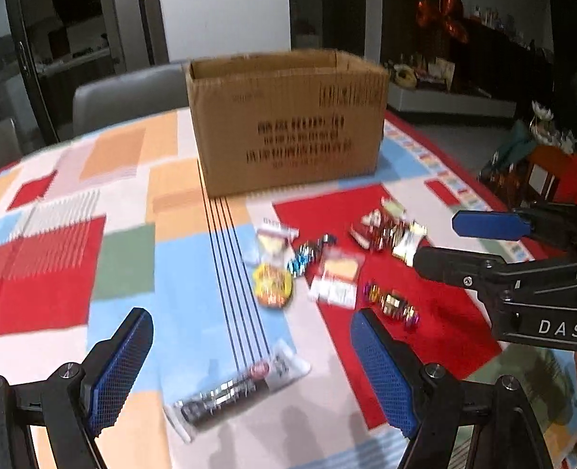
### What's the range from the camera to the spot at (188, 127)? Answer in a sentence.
I'd say 52.6 cm.

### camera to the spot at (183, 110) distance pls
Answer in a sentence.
The depth is 59.5 cm.

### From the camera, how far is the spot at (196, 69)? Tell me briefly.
Around 35.5 cm.

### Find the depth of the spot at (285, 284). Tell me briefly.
Close to 25.3 cm.

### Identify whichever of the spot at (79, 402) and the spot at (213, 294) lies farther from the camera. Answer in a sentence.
The spot at (213, 294) sits farther back.

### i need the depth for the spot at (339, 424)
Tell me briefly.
Depth: 17.9 cm.

